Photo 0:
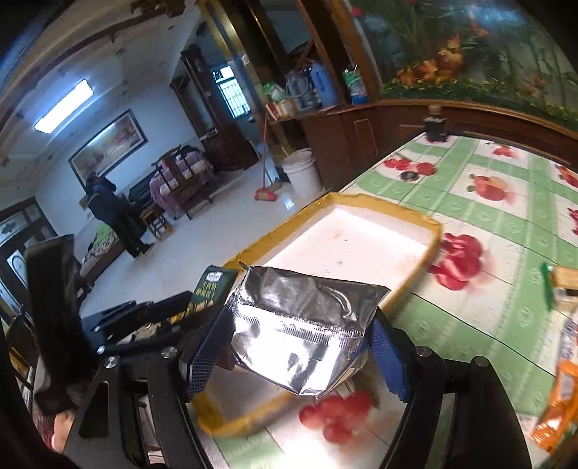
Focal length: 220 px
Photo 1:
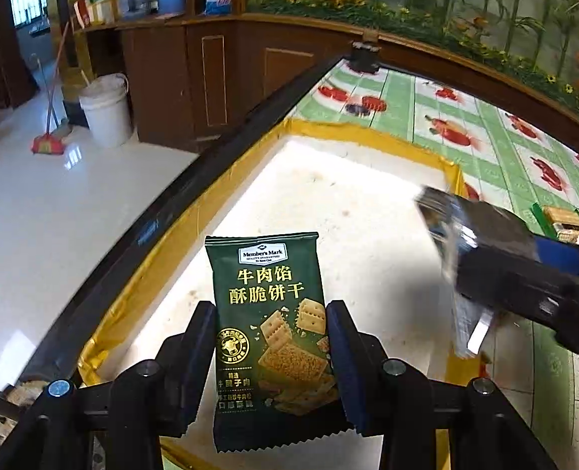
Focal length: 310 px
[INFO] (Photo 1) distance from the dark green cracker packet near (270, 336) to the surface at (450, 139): 40.9 cm
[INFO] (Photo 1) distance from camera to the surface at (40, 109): 202.5 cm
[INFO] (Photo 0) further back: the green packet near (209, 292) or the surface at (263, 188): The surface at (263, 188)
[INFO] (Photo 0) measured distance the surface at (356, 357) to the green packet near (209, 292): 13.7 cm
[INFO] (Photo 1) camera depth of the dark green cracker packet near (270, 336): 11.1 cm
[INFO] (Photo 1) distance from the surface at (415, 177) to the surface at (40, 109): 319.2 cm
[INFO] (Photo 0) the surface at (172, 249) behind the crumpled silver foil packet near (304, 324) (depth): 230.1 cm
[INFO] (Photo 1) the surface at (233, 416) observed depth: 9.6 cm
